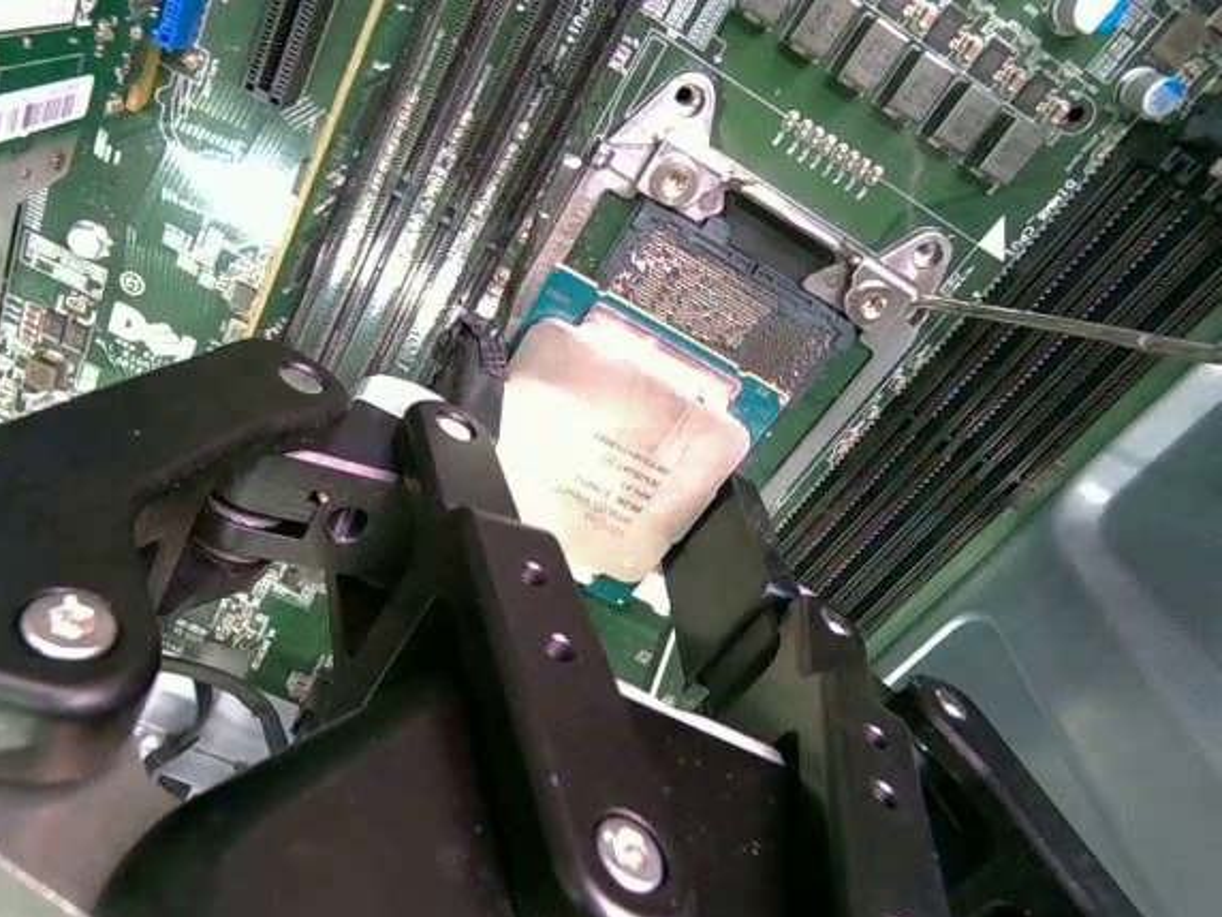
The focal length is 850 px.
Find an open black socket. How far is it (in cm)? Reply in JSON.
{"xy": [725, 300], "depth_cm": 17.1}
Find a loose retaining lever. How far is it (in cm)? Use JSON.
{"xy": [1071, 325], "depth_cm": 13.2}
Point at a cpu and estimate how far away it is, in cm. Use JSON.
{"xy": [620, 458], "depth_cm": 14.9}
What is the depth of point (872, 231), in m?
0.165
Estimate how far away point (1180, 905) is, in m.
0.134
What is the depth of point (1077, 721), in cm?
16.5
